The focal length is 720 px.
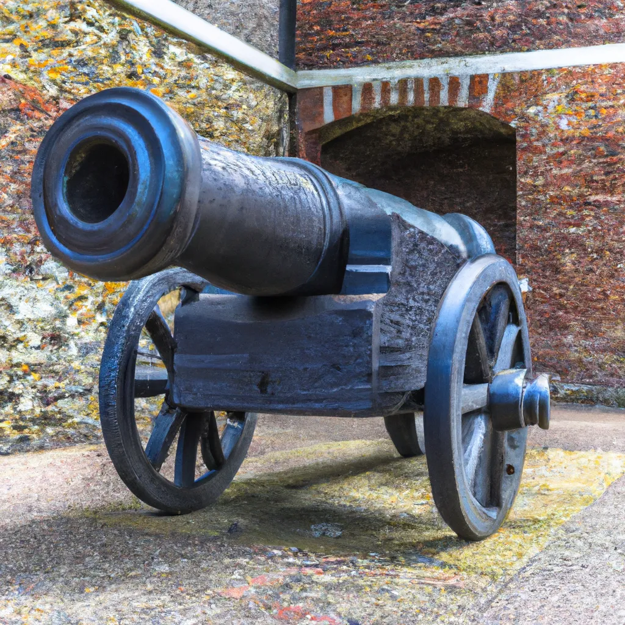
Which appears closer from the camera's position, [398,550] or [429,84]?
[398,550]

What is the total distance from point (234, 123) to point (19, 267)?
1964 millimetres

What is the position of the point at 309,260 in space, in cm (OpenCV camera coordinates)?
(-1, -14, 203)

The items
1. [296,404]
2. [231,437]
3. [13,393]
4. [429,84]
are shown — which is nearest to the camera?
[296,404]

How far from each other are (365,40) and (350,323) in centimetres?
454

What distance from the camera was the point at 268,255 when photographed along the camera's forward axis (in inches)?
74.6

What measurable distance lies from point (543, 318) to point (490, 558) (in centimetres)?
385

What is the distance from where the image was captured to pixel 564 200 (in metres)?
5.55

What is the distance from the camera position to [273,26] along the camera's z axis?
19.1ft

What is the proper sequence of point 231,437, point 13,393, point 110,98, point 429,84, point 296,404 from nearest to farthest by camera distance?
point 110,98 < point 296,404 < point 231,437 < point 13,393 < point 429,84

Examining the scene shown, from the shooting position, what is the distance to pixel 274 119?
18.6 ft

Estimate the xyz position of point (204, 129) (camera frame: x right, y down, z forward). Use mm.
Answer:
(-719, -1213, 4805)

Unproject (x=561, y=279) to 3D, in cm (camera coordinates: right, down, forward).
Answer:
(192, -26, 559)

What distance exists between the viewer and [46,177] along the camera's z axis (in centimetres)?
162

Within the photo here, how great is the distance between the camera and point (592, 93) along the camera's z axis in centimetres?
543

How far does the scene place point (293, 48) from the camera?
6.11m

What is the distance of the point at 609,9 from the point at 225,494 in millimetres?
4761

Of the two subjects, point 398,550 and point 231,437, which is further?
point 231,437

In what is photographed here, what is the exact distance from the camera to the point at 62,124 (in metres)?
1.62

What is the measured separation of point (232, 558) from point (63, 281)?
2.30m

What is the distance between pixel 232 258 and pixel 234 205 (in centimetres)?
15

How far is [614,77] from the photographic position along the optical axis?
5.39 meters

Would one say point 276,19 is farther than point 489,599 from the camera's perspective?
Yes
